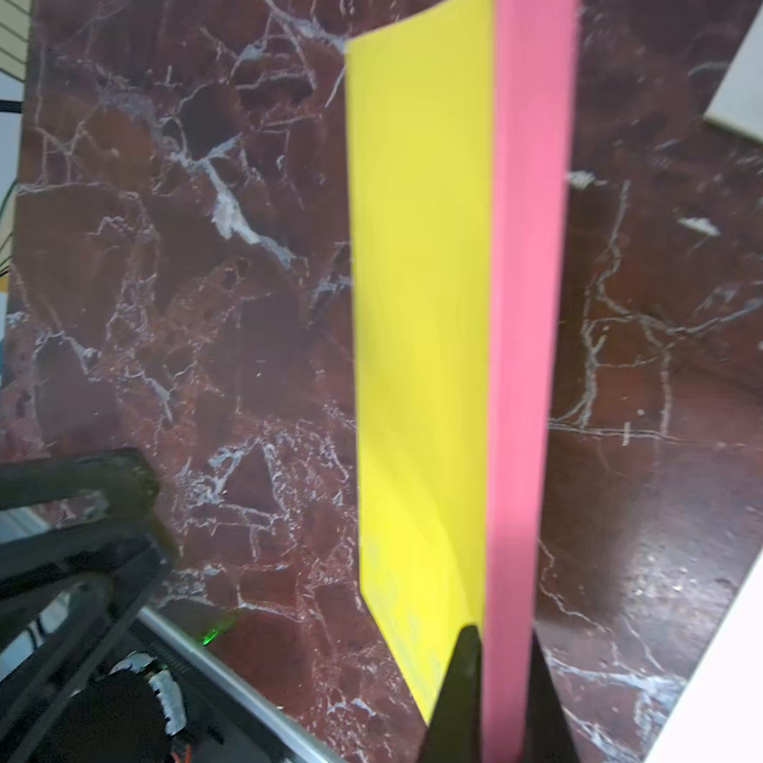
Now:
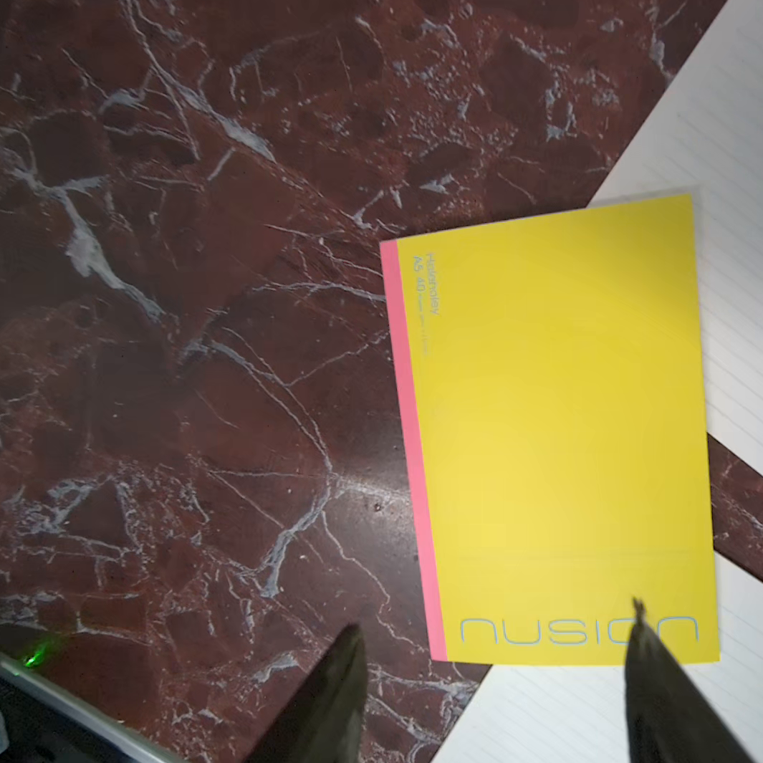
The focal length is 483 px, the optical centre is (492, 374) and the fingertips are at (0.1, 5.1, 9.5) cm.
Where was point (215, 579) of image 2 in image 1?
[358, 544]
